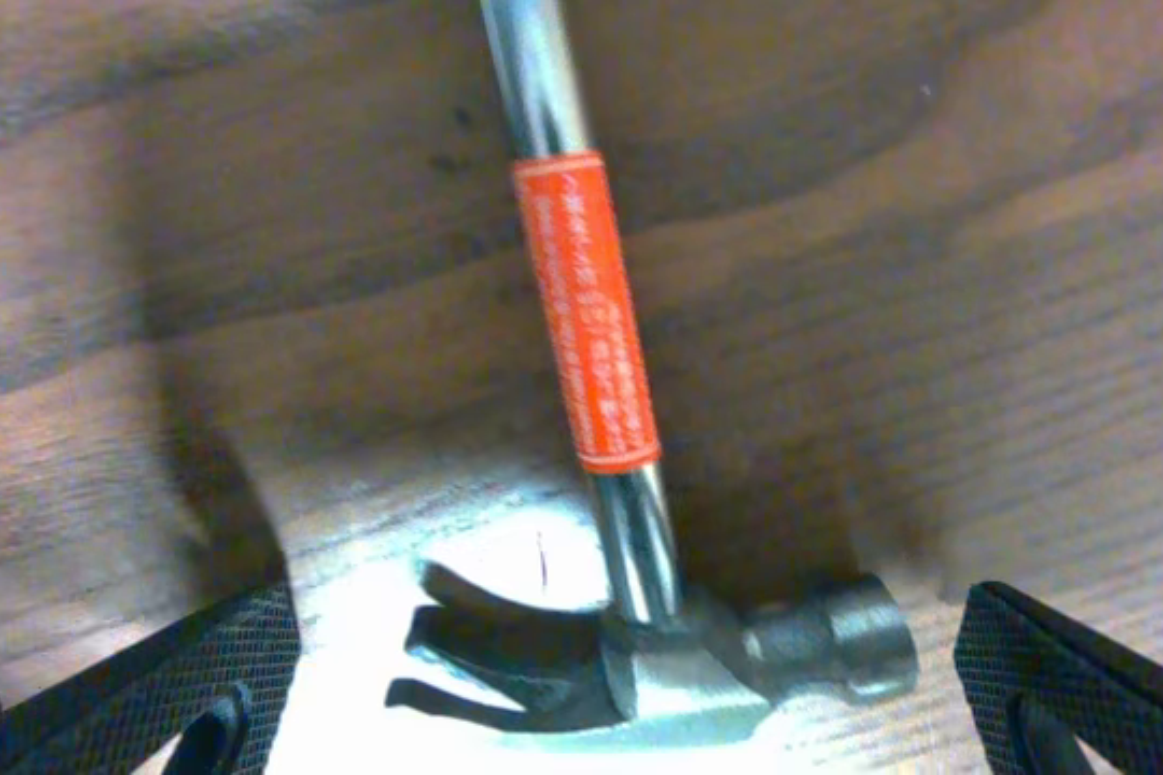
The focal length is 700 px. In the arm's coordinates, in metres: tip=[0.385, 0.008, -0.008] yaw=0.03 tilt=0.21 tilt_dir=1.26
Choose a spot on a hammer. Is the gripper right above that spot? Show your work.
Hammer: at (662, 670)
Going straight down, the gripper lands at: (618, 641)
Offset right in the picture ~ 0.005 m
Offset up in the picture ~ -0.001 m
Picture right, in the arm's axes = (cos(yaw), sin(yaw)) = (cos(0.03), sin(0.03)) = (1.000, 0.030)
Picture up, in the arm's axes = (-sin(yaw), cos(yaw)) = (-0.030, 1.000)
Move = offset right * picture right + offset up * picture up = 0.005 * (1.000, 0.030) + (-0.001) * (-0.030, 1.000) = (0.005, -0.001) m
Goal = tip + move = (0.385, 0.008) + (0.005, -0.001) = (0.390, 0.007) m
Length of the move = sqrt(0.005**2 + (-0.001)**2) = 0.005 m
Lined up (within 0.02 m)? 0.005 < 0.02, so yes
